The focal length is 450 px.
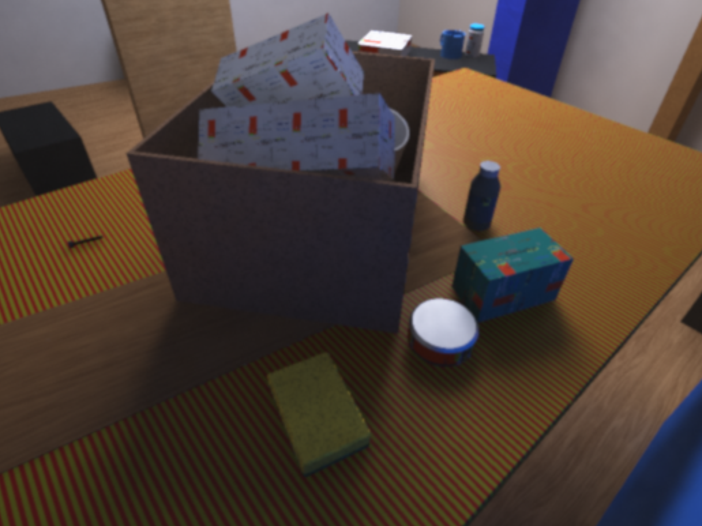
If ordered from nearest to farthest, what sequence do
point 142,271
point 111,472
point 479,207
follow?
point 111,472 → point 142,271 → point 479,207

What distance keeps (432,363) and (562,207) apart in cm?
44.3

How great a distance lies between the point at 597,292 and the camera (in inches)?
25.06

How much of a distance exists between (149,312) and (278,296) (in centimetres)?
17.5

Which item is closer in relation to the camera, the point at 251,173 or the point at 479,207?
the point at 251,173

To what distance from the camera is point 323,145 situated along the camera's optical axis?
0.453 meters

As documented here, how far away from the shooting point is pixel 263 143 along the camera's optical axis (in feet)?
1.554

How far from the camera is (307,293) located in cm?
55.8

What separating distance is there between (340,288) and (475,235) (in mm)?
297

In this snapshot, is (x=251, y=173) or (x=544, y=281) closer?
(x=251, y=173)

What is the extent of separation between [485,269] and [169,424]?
0.399 metres

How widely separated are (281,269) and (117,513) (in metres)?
0.276

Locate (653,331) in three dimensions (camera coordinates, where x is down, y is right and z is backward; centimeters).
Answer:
(25.6, 112.3, -162.8)

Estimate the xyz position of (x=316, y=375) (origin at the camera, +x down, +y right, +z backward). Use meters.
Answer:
(0.123, -0.037, -0.502)

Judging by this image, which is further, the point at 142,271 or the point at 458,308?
the point at 142,271

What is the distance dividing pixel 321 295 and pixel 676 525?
0.468 meters

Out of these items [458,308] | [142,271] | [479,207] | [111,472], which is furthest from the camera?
[479,207]

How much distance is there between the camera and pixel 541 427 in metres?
0.485

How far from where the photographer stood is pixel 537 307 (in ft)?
2.014

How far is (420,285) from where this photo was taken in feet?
2.102

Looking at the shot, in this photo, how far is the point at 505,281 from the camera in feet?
1.808

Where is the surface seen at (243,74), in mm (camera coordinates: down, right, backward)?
(-237, -135, -559)

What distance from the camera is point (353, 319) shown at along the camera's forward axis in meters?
0.574
